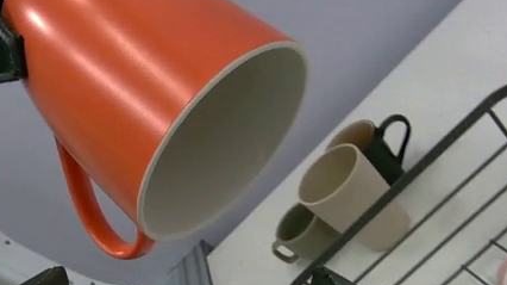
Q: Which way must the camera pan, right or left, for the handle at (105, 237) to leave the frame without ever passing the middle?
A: Right
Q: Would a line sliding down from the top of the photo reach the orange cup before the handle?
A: Yes
